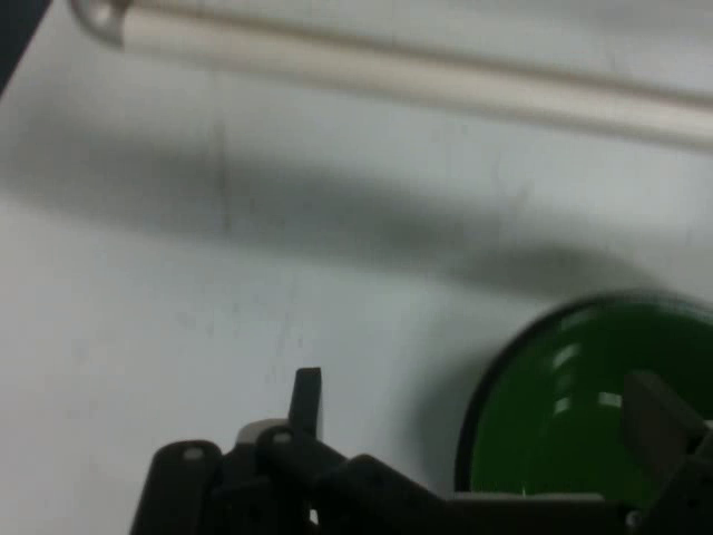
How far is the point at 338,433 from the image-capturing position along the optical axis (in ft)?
1.030

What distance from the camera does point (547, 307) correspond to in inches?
12.99

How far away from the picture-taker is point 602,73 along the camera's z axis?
13.64 inches

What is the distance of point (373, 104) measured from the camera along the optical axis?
0.339 metres

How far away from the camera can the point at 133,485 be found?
0.997ft

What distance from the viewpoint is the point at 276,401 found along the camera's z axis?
1.024 feet

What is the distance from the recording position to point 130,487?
304 millimetres

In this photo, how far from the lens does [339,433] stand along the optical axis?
31.4cm

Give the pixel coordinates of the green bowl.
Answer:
(579,418)
